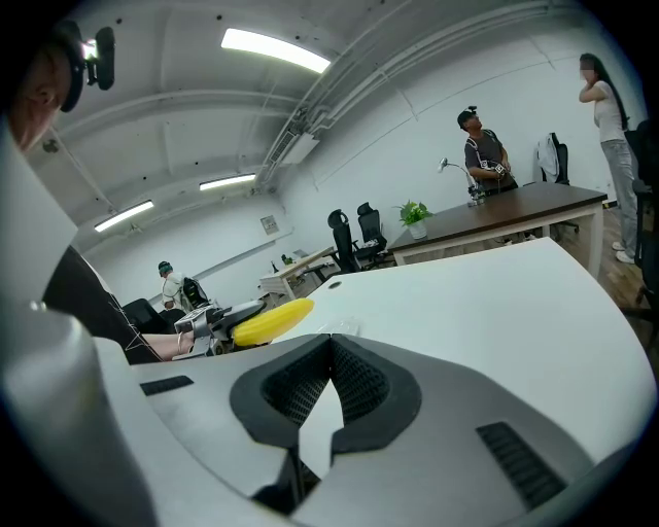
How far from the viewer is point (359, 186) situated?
2949mm

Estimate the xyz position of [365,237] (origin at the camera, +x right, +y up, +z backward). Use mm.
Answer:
(647, 413, -2831)

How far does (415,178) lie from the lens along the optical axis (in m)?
2.196

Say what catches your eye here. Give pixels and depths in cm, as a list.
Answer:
- cob (270,321): 24.3 cm

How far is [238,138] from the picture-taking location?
2352 millimetres

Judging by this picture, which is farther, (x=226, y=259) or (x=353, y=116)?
(x=226, y=259)

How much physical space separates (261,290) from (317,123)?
14.138ft

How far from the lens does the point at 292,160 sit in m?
3.189

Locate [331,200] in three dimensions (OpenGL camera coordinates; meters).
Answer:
(0.019, 1.416, -3.570)

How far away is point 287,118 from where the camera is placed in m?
2.453

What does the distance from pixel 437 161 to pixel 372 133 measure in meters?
1.228

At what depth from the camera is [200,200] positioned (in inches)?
126.52

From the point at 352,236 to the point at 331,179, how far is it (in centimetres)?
140.4

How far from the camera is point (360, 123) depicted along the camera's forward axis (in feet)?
7.499

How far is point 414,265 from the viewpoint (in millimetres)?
530

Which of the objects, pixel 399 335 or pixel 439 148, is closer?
pixel 399 335

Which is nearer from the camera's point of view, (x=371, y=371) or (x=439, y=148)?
(x=371, y=371)

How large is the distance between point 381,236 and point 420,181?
3.685ft
